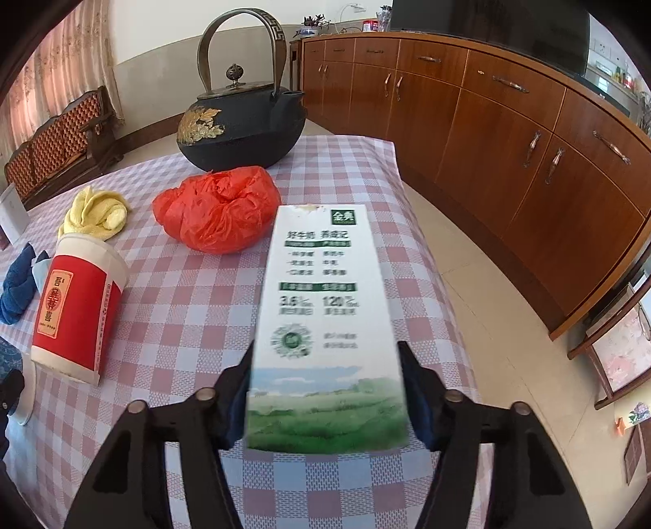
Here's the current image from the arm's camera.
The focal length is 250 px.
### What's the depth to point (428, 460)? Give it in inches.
It's 3.4 inches away.

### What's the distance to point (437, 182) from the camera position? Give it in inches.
About 37.0 inches from the camera.

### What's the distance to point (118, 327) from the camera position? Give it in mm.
Around 124 millimetres.

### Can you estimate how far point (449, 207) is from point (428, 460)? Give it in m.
It's about 1.035 metres.

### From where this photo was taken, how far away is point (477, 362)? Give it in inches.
Roughly 22.7 inches.

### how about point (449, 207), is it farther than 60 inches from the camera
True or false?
false

